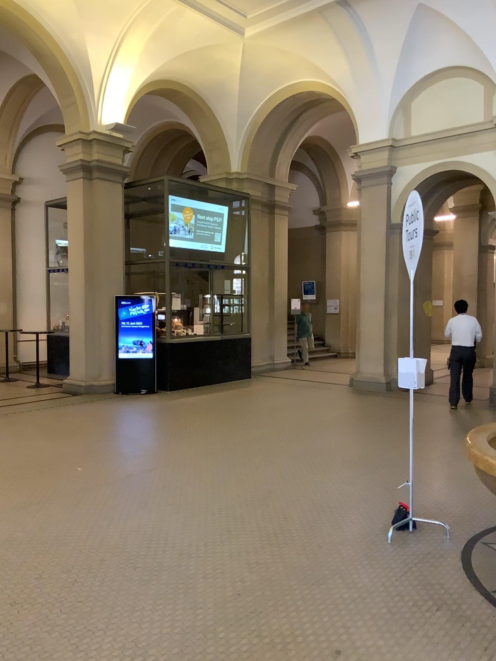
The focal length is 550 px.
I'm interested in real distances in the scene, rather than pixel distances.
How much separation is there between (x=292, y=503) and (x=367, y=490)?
0.71 meters

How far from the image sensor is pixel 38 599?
3.04 meters

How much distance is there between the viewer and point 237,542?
3764 mm

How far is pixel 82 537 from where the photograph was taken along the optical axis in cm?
383

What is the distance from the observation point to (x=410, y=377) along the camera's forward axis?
3.92 meters

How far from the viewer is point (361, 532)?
391 cm

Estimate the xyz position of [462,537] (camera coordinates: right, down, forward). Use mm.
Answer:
(1511, 1500, 3855)

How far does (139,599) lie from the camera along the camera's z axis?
10.0 ft

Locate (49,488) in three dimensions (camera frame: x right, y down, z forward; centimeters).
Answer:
(-171, 143, 476)

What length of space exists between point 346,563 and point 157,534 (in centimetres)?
133

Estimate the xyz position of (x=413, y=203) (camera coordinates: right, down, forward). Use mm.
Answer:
(1203, -863, 3975)

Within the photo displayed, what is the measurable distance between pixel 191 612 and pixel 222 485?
1961 mm

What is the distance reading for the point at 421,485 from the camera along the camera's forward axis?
4902 millimetres

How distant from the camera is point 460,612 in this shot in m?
2.94

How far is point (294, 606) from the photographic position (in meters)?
2.98
